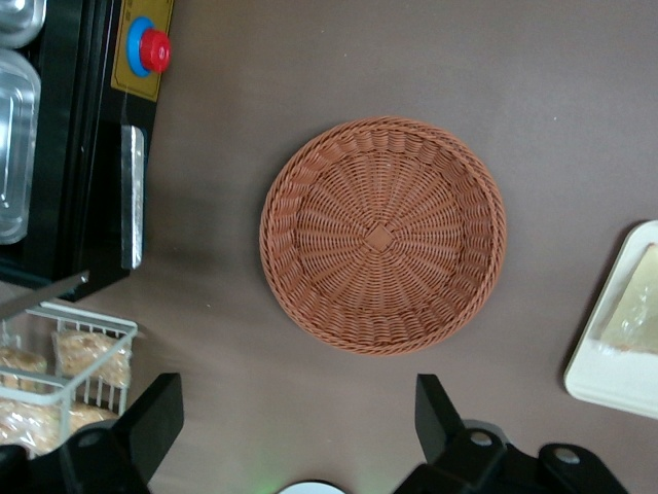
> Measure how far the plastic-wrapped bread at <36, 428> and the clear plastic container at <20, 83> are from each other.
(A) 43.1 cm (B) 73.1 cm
A
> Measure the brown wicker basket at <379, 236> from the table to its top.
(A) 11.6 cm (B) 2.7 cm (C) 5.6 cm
C
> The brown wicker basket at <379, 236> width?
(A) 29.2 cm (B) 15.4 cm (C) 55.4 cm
A
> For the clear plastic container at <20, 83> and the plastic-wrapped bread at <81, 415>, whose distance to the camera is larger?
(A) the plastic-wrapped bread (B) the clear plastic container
A
